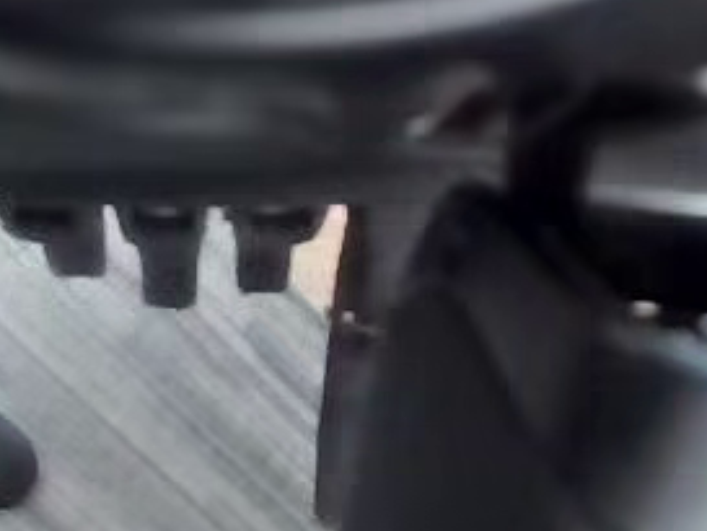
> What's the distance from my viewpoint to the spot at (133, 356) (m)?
Close to 0.610 meters.
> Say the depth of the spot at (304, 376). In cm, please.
About 68.3 centimeters.
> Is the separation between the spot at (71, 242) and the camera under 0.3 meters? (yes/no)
yes
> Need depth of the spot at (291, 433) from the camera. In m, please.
Roughly 0.675 meters from the viewpoint.
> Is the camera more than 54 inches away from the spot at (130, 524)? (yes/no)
no
